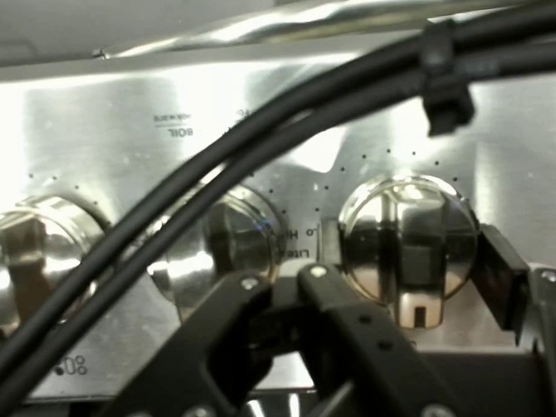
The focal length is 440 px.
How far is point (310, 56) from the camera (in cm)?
15.8
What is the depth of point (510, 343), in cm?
17.8
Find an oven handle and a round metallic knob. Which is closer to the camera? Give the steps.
Oven handle: pixel (304, 22), depth ≈ 25.3 cm
Round metallic knob: pixel (420, 246), depth ≈ 14.2 cm
Comparison: 14.2 < 25.3
Answer: round metallic knob
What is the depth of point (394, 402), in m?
0.074
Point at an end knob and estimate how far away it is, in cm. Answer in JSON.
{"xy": [26, 264], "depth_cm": 15.5}
